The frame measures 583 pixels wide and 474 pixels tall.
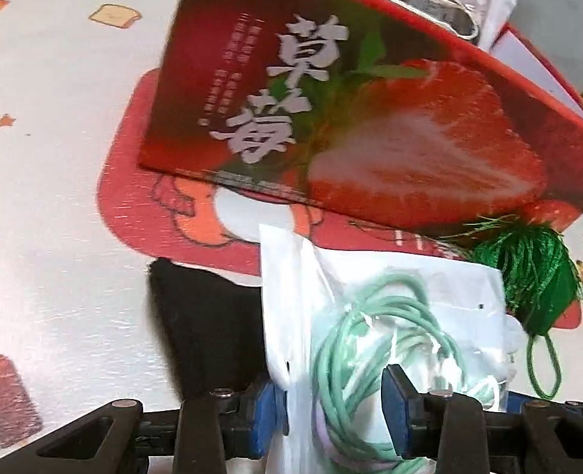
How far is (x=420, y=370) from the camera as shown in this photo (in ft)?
0.548

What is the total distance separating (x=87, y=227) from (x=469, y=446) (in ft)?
0.614

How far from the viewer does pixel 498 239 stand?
284mm

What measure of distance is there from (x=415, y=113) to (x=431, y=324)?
0.108 metres

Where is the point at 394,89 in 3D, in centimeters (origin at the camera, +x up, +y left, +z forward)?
(7.3, -4.9, 20.5)

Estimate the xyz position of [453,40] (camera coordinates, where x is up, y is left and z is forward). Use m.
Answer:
(0.094, -0.074, 0.184)

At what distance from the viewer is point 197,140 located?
8.77 inches

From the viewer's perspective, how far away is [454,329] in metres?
0.186

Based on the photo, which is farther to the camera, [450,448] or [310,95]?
[310,95]

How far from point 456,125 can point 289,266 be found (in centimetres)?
13.2

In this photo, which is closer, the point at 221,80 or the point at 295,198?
the point at 221,80

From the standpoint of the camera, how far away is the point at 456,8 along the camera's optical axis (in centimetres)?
34.9

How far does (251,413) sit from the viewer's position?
3.99 inches

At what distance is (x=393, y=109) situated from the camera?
215 millimetres

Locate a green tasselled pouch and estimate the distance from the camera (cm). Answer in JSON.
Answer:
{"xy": [534, 273], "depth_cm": 26.0}

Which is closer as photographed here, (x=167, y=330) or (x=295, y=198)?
(x=167, y=330)

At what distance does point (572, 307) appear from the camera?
32.6 cm

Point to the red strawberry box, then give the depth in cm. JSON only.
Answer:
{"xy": [368, 105], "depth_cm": 21.2}

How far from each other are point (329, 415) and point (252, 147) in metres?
0.142
